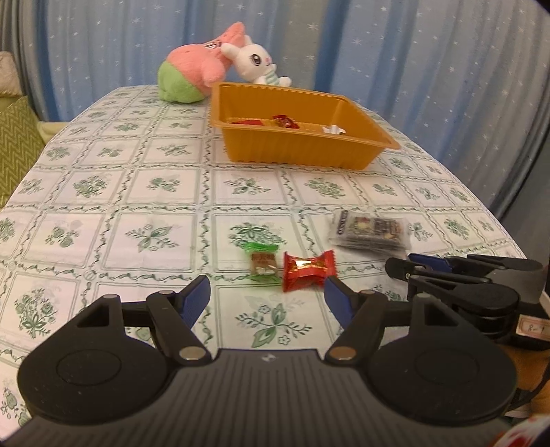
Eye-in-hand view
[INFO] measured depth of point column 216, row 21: 659 mm
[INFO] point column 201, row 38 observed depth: 745 mm
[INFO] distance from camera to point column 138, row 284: 183 mm
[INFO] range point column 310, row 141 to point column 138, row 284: 259 mm
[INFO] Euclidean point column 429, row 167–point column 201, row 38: 847 mm
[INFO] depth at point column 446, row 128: 794 mm
